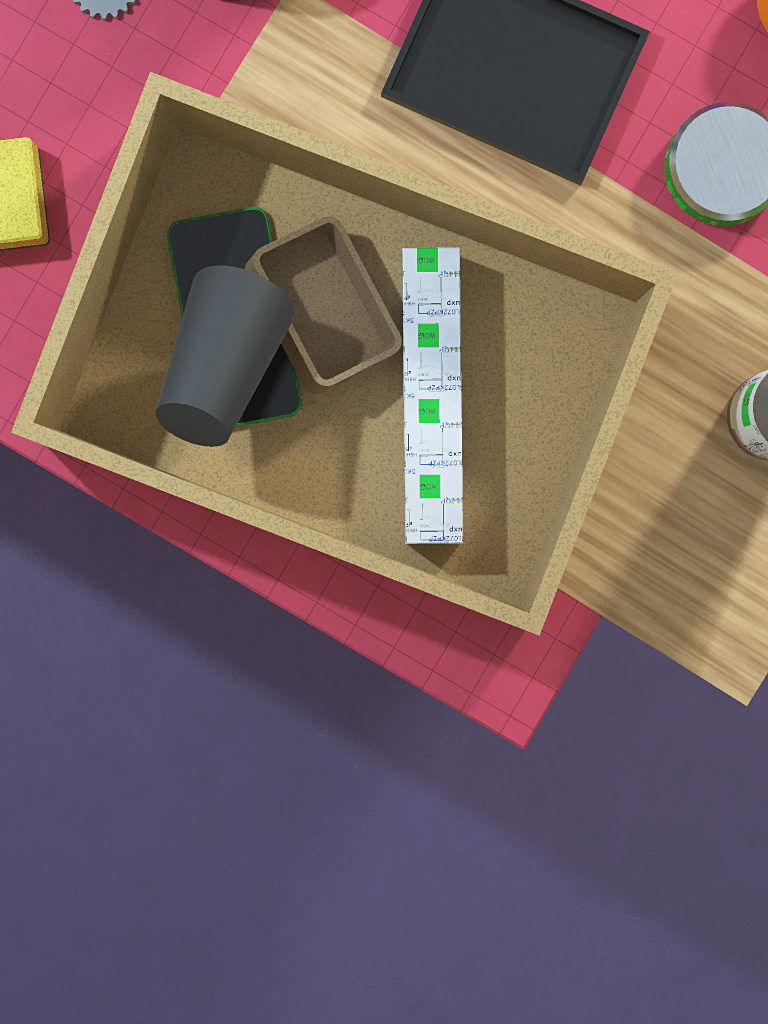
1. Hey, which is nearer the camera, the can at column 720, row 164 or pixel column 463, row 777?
The can at column 720, row 164
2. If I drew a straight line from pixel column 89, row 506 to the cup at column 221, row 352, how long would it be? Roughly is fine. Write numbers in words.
Ninety centimetres
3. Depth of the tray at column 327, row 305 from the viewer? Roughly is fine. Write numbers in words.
One hundred fifty-five centimetres
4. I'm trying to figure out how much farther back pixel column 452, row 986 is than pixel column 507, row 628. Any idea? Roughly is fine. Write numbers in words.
Seventy-four centimetres
